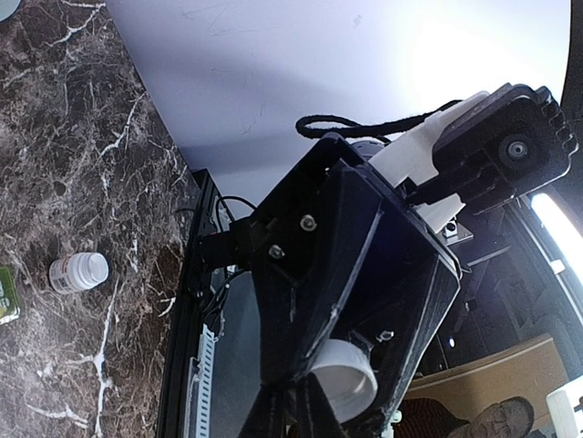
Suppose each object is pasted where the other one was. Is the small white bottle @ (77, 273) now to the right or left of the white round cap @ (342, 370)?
right
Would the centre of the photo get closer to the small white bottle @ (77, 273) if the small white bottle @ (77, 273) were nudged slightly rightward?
yes
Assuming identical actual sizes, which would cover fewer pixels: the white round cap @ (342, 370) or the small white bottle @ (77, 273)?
the small white bottle
